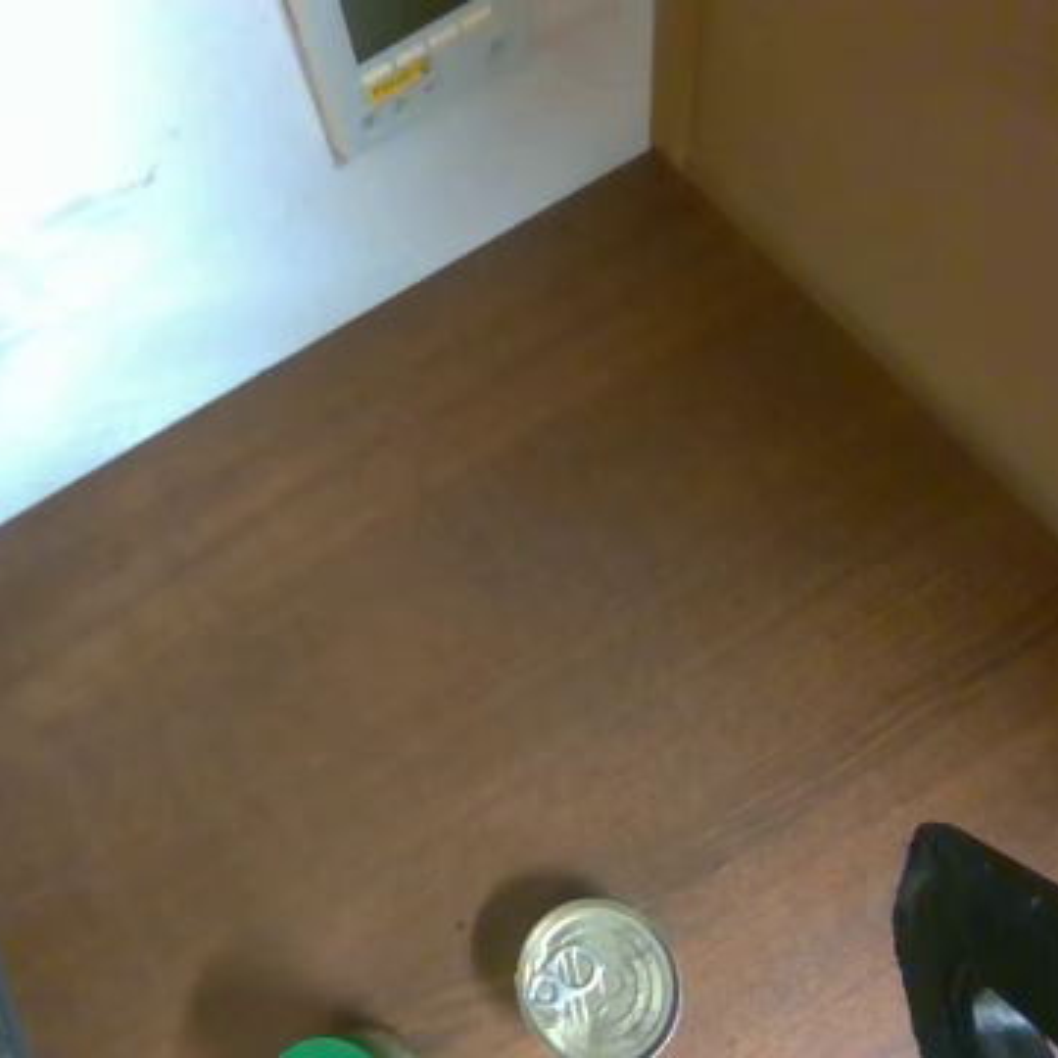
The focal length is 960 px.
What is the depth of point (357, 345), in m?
0.66
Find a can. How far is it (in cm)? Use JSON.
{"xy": [601, 980], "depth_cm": 44.3}
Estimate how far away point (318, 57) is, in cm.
48.9
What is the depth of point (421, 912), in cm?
50.0
